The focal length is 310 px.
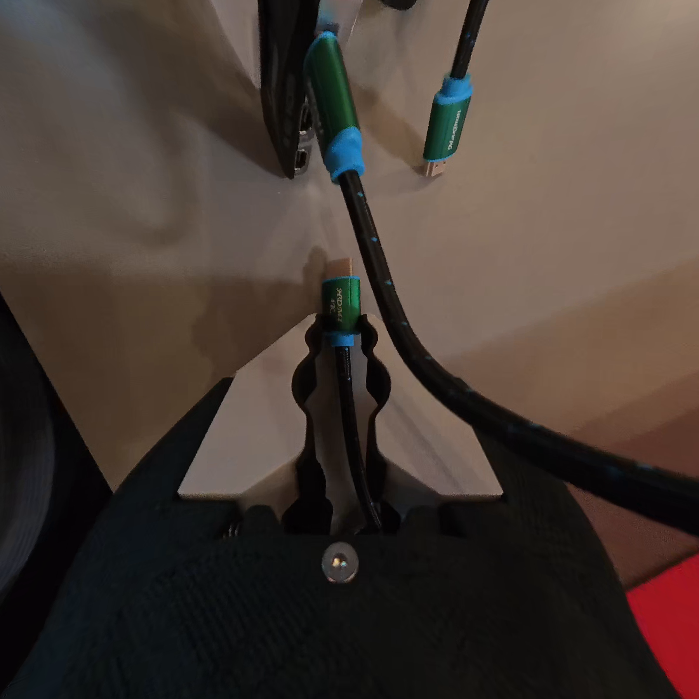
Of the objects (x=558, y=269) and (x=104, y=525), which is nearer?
(x=104, y=525)

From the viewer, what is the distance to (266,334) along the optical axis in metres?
0.153

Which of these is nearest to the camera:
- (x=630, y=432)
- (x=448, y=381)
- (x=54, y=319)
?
(x=448, y=381)

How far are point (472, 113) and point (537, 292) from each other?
0.344 feet

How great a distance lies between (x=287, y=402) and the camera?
8.6 cm

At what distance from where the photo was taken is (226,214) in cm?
15.5

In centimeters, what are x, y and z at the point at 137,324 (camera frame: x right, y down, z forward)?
(-10.1, -1.2, 14.7)

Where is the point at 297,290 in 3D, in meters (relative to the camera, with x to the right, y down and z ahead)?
(-0.026, -0.030, 0.156)

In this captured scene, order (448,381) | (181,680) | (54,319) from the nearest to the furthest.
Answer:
1. (181,680)
2. (448,381)
3. (54,319)

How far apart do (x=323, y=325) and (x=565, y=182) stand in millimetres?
157

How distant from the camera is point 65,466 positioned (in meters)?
0.227

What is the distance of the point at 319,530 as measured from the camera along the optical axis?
148mm

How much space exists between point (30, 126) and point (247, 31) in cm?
13.2

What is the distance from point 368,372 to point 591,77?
224 millimetres

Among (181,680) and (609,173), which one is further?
(609,173)

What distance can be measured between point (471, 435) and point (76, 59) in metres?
0.248

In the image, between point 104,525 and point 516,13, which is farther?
point 516,13

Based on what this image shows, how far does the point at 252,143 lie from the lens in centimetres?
15.9

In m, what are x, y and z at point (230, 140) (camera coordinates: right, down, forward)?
(-0.062, -0.108, 0.157)

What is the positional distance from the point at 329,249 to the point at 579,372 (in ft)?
0.477

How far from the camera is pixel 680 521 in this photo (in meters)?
0.040

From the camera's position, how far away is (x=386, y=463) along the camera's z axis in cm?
7.0

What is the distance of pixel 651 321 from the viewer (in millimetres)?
173
